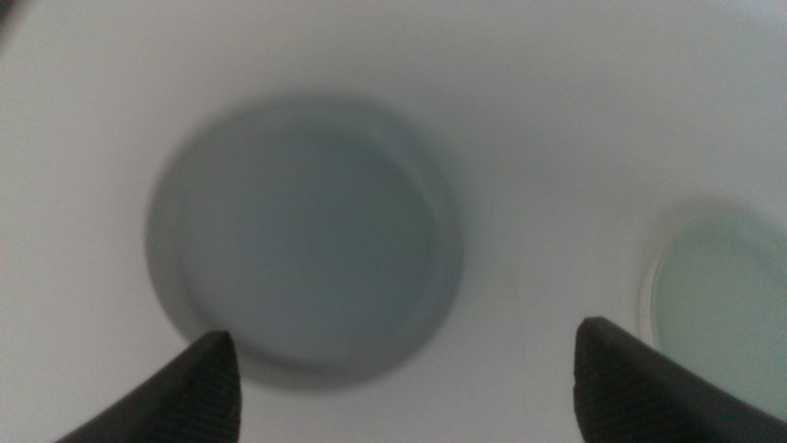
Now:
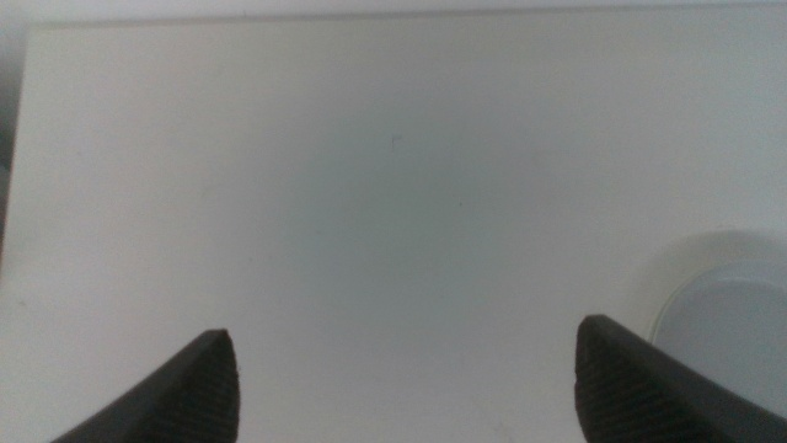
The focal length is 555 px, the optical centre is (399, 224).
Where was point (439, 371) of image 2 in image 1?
[474, 197]
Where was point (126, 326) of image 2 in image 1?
[180, 19]
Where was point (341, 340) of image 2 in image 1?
[392, 130]
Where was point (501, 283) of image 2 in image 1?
[551, 150]
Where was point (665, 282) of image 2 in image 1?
[689, 213]
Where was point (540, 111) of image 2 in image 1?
[630, 26]
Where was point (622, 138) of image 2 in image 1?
[690, 82]
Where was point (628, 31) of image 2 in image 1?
[722, 0]
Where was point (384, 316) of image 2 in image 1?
[438, 129]
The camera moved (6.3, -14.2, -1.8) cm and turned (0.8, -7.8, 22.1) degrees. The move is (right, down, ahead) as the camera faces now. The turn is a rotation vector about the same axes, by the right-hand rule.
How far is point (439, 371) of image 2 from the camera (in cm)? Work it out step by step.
Same point in image 1: (474, 197)
Lens distortion: small
Without the rotation = (474, 197) rotated by (-0.8, 7.8, -22.1) degrees = (536, 162)
Disparity in y = 162 - 371 = -209 px
Pixels from centre = 162 - 224 = -62 px
Depth = (focal length * move down - pixels from centre * move ahead) / disparity = (555 * (-14.2) - (-62) * (-1.8)) / (-209) = (-7881 - 111.6) / (-209) = -7992.6 / (-209) = 38.2 cm
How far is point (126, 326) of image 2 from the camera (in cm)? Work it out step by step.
Same point in image 1: (180, 19)
Lens distortion: small
Without the rotation = (180, 19) rotated by (-0.8, 7.8, -22.1) degrees = (207, 116)
Disparity in y = 116 - 326 = -210 px
Pixels from centre = 116 - 224 = -108 px
Depth = (focal length * move down - pixels from centre * move ahead) / disparity = (555 * (-14.2) - (-108) * (-1.8)) / (-210) = (-7881 - 194.4) / (-210) = -8075.4 / (-210) = 38.5 cm
